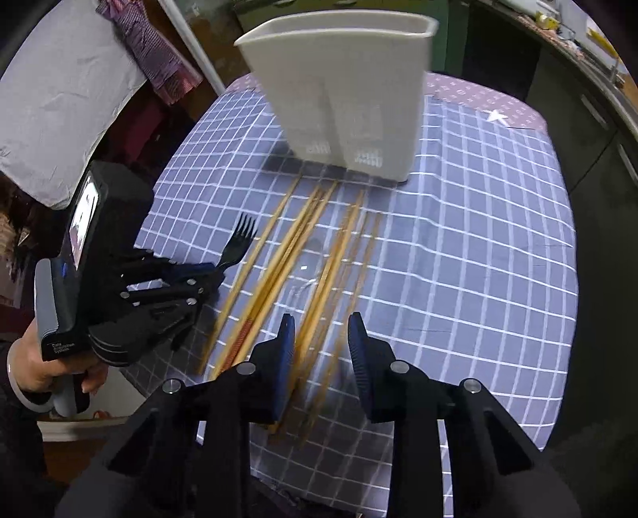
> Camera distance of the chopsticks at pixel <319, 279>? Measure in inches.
8.6 in
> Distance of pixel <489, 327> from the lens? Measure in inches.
6.7 in
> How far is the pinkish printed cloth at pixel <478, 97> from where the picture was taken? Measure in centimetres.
25.3 cm
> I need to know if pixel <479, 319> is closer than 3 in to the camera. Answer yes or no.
No
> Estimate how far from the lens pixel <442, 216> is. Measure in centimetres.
21.1 cm
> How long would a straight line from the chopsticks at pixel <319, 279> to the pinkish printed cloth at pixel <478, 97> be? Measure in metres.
0.370 m
